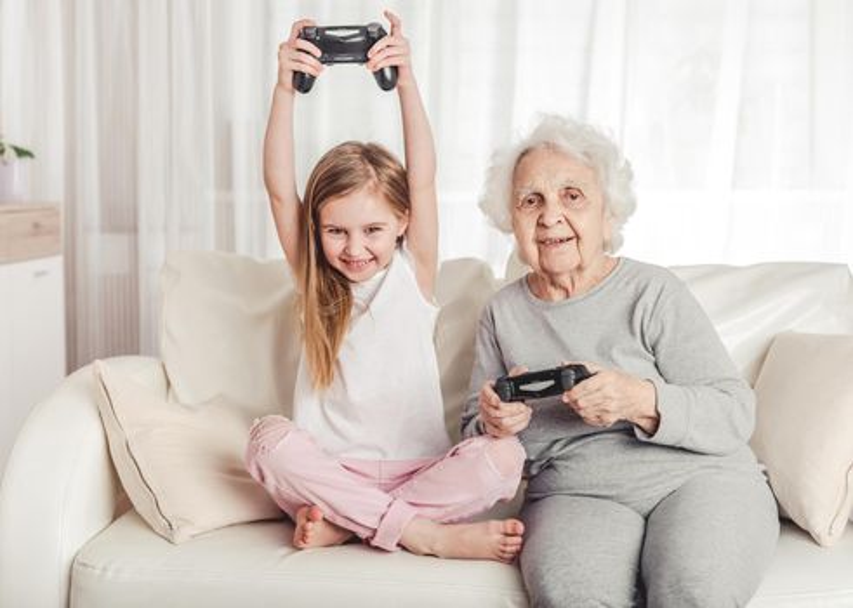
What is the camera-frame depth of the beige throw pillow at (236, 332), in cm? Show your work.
Opposite edges: (247, 256), (247, 412)
Real size parallel to the image plane ≈ 29.9 cm
Apparent size = 412 − 256 = 156 px
Focal length ≈ 1290 px
Depth = focal length × real size / apparent size = 1290 × 29.9 / 156 = 247.2 cm
